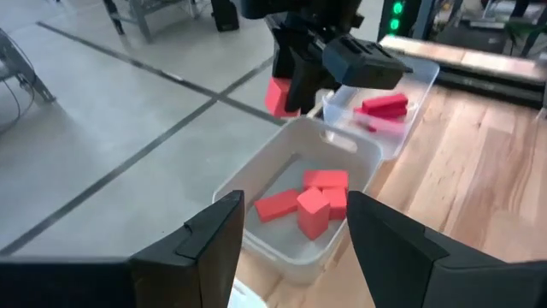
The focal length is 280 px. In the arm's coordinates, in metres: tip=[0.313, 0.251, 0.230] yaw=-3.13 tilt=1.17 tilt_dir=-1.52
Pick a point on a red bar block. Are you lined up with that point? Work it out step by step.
Red bar block: at (338, 200)
Going straight down, the gripper lands: below the image
Offset right in the image ≈ 0.050 m
Offset up in the image ≈ 0.152 m
Image right, in the arm's axes = (cos(yaw), sin(yaw)) = (cos(-3.13), sin(-3.13)) = (-1.000, -0.012)
Image up, in the arm's axes = (-sin(yaw), cos(yaw)) = (0.012, -1.000)
Move = offset right × image right + offset up × image up = 0.050 × (-1.000, -0.012) + 0.152 × (0.012, -1.000) = (-0.048, -0.153) m
Goal = tip + move = (0.313, 0.251) + (-0.048, -0.153) = (0.265, 0.098) m
Length of the move = √((-0.048)² + (-0.153)²) = 0.160 m
Lined up (within 0.02 m)? 0.160 ≥ 0.02, so no
